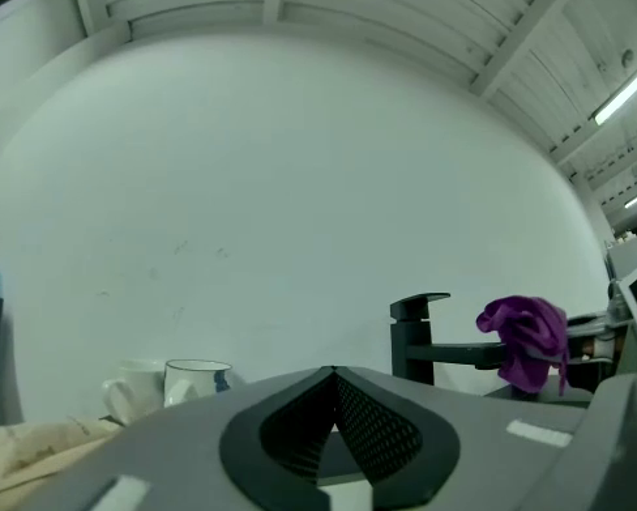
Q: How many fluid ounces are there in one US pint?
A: 16 fluid ounces
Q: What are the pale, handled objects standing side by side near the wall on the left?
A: They are white mugs.
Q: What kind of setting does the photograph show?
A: An indoor room with a plain white wall and a beamed ceiling
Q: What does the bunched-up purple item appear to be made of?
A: Soft fabric
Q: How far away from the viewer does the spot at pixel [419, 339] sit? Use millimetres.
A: 215
